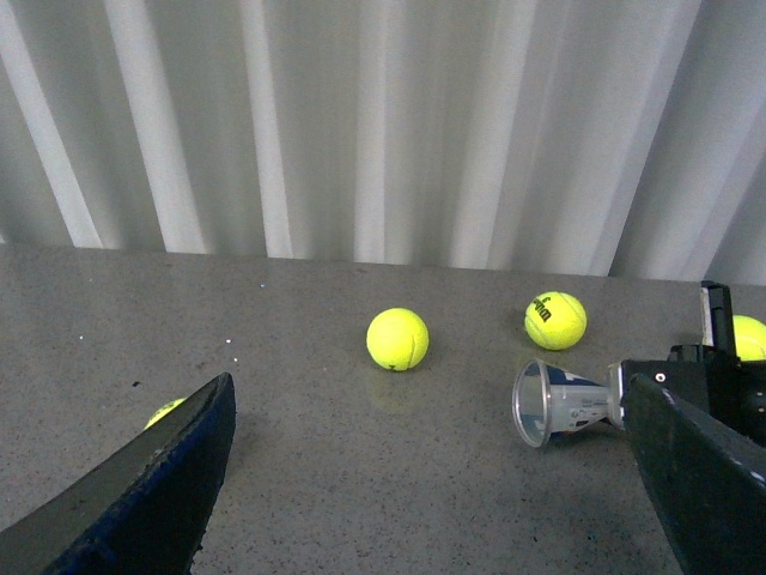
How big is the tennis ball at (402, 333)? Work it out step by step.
True size ≈ 6.6 cm
Opposite edges: (375, 361), (419, 317)
Size in pixels = √((419 − 375)² + (361 − 317)²) = 62 px
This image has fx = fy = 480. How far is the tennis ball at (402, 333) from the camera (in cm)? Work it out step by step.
Depth = focal length × true size ÷ size in pixels = 480 × 6.6 ÷ 62 = 51.1 cm
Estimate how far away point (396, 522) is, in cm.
37.4
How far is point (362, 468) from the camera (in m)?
0.416
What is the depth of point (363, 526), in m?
0.370
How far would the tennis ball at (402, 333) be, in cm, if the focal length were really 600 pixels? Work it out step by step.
Depth = focal length × true size ÷ size in pixels = 600 × 6.6 ÷ 62 = 63.9 cm
